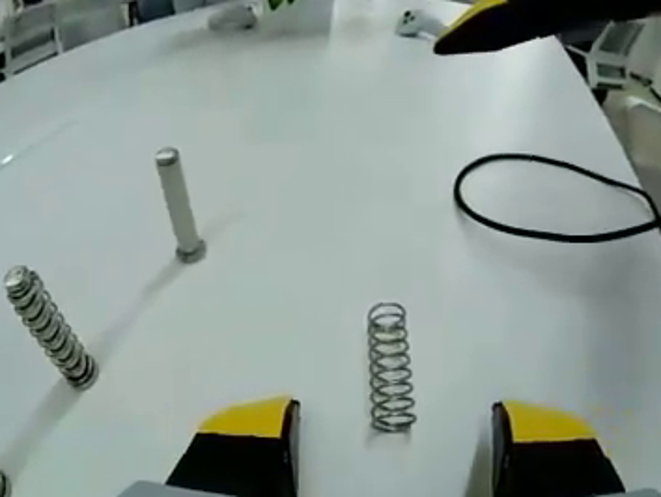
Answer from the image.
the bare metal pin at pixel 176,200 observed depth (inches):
7
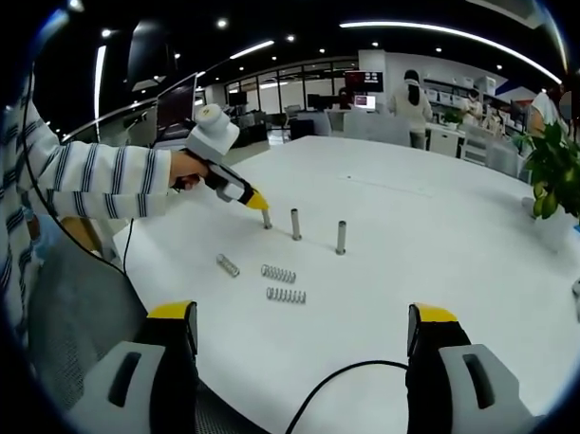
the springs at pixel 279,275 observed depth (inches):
11
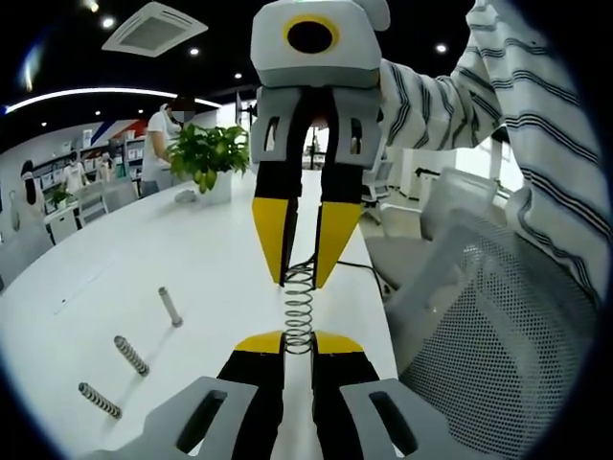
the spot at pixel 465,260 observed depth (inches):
7
